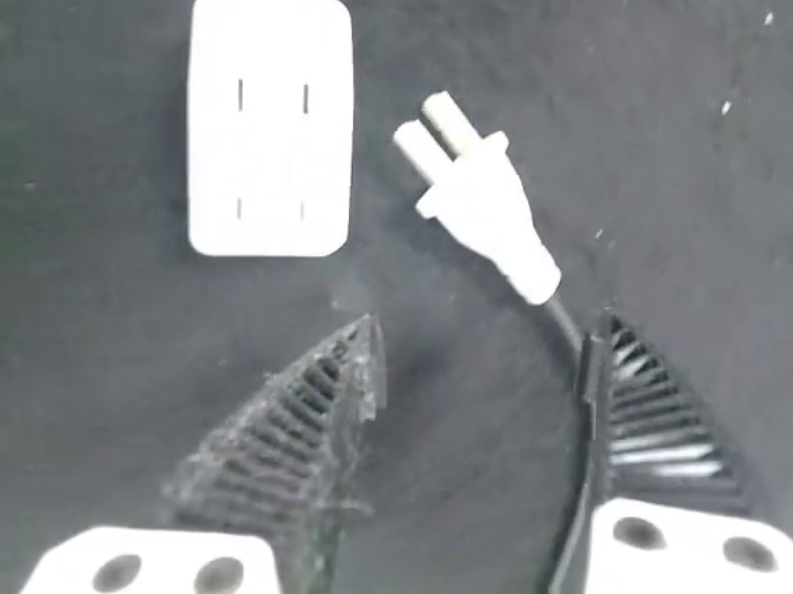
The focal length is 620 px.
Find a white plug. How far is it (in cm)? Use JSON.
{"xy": [476, 197], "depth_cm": 14.2}
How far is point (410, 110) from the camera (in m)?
0.14
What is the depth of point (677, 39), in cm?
15.2
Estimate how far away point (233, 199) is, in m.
0.12
